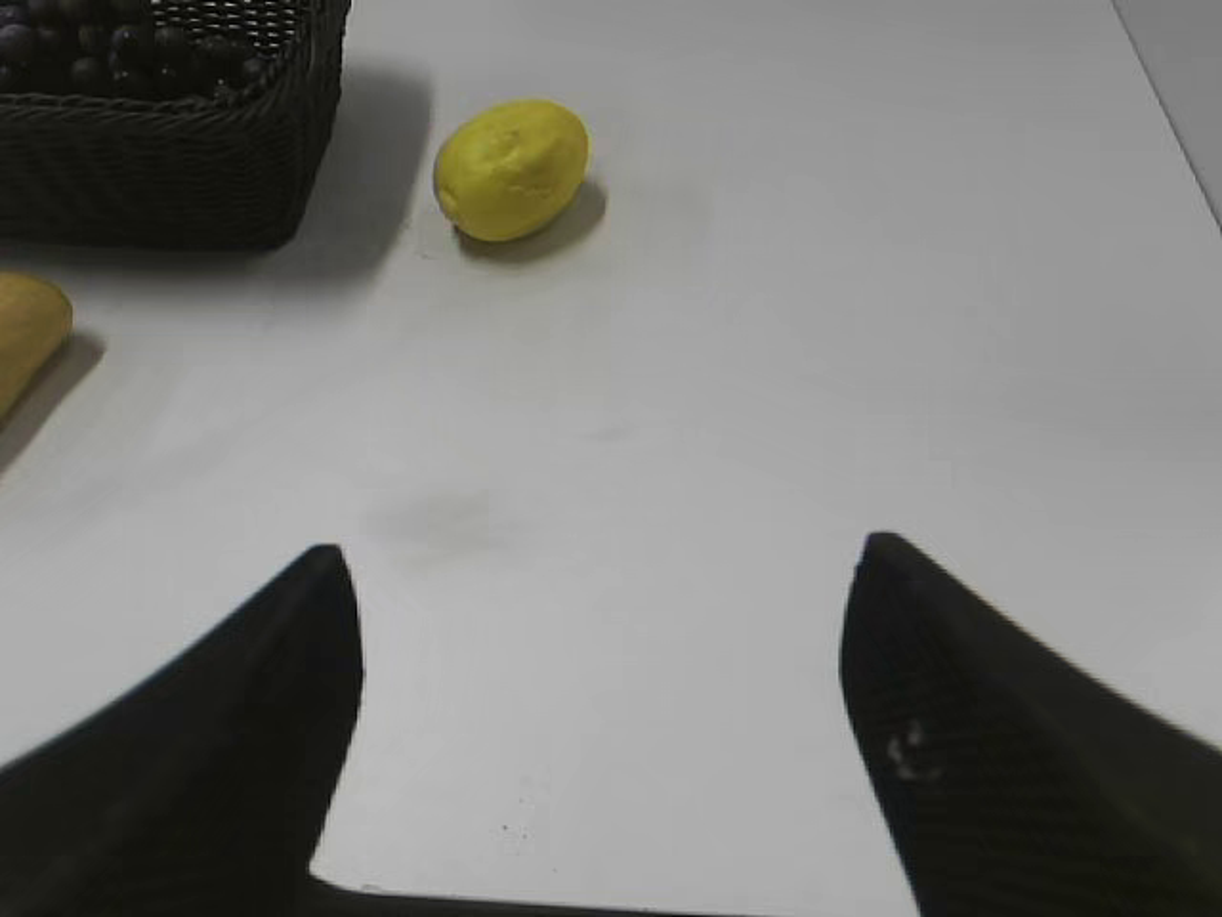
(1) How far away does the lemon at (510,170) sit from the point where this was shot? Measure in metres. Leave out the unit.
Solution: 0.435
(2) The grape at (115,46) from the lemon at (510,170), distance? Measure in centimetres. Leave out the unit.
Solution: 22.2
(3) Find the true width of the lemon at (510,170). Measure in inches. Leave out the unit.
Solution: 3.2
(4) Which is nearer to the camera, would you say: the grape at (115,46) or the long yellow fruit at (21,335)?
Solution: long yellow fruit
